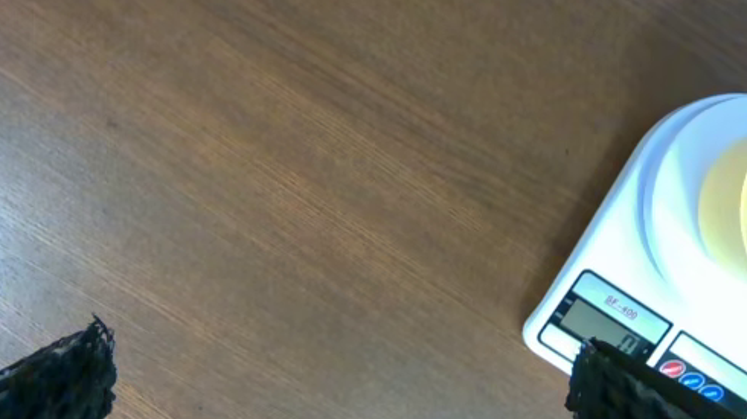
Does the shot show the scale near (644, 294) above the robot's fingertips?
Yes.
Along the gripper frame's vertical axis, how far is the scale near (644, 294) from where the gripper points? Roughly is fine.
Down 122 millimeters.
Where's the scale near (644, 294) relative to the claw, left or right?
Right.
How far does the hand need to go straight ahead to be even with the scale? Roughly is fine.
177 millimeters.
